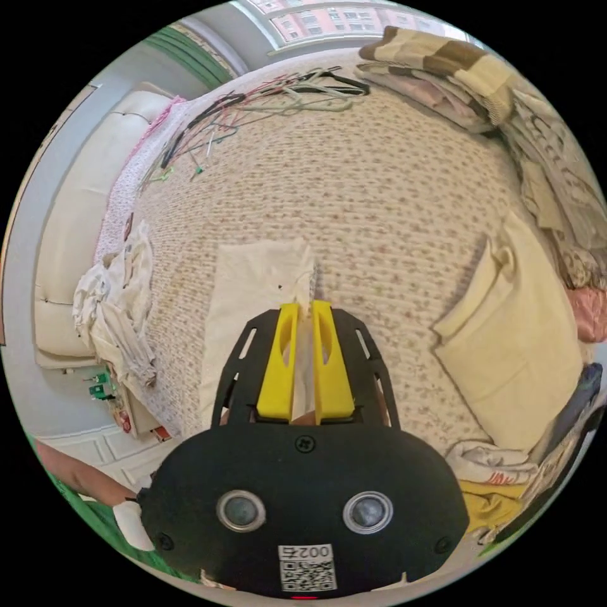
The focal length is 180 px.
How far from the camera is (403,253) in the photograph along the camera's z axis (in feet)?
0.662

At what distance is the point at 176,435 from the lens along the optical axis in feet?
1.166

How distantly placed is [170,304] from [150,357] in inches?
7.55

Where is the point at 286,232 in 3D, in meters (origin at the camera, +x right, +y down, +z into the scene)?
(-0.030, -0.114, 0.262)

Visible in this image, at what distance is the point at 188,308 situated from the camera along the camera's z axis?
33.7 cm

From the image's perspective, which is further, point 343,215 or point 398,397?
point 343,215

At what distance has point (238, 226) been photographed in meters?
0.301

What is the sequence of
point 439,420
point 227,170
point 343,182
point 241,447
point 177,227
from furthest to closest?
point 177,227 > point 227,170 > point 343,182 > point 439,420 > point 241,447

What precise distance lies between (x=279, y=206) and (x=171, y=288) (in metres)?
0.315

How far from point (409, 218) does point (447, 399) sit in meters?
0.247

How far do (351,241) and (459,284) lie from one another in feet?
0.514

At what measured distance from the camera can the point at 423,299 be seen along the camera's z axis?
189 mm

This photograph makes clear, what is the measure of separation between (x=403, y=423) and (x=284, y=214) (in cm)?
35.6

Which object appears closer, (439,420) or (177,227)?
(439,420)

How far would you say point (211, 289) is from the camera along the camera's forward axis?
0.308 m

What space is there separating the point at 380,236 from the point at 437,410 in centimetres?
24.3

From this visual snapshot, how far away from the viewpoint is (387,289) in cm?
20.6

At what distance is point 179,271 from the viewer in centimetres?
34.3

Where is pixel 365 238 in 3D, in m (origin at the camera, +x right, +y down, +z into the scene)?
(0.081, -0.091, 0.221)

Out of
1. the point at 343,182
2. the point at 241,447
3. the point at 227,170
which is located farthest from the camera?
the point at 227,170

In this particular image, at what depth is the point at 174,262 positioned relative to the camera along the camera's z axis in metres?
0.380

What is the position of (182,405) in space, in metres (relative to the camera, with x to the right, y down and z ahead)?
(-0.306, 0.247, 0.333)

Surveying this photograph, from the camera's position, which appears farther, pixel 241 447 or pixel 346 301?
pixel 346 301
